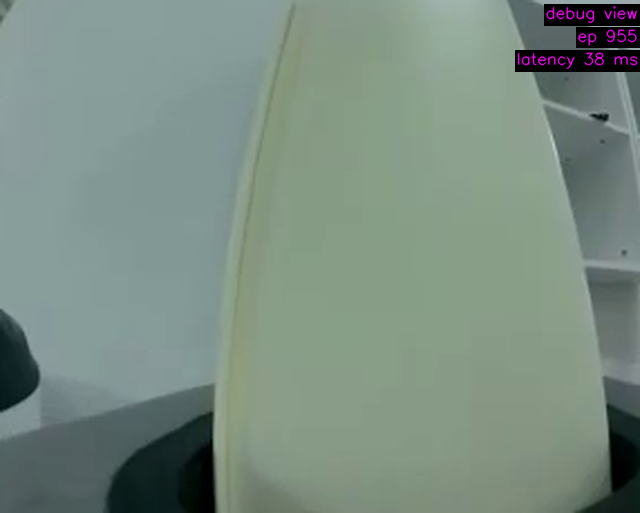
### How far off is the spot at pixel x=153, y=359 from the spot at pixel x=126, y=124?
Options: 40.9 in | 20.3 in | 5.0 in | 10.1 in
20.3 in

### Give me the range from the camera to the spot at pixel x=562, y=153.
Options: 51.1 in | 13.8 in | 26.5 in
26.5 in

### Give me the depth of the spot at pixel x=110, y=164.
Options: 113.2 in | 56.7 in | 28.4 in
28.4 in

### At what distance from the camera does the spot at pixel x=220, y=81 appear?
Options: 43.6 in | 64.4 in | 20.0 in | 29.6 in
29.6 in

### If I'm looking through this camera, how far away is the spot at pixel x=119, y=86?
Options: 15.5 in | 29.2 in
29.2 in

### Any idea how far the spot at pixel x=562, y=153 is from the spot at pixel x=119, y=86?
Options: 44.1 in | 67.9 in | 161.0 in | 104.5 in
44.1 in

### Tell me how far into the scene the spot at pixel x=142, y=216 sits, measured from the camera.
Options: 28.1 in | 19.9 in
28.1 in

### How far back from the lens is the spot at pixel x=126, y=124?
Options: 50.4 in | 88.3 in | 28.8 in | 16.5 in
28.8 in

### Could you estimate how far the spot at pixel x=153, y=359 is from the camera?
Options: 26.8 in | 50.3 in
26.8 in

